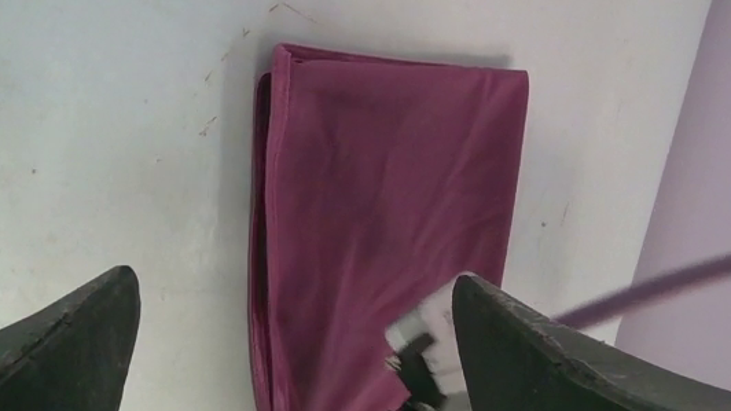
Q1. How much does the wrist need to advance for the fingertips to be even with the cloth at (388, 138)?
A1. Around 164 millimeters.

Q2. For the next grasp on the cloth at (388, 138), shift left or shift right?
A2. Right.

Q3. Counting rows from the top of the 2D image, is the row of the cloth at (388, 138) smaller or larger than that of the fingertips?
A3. Smaller.

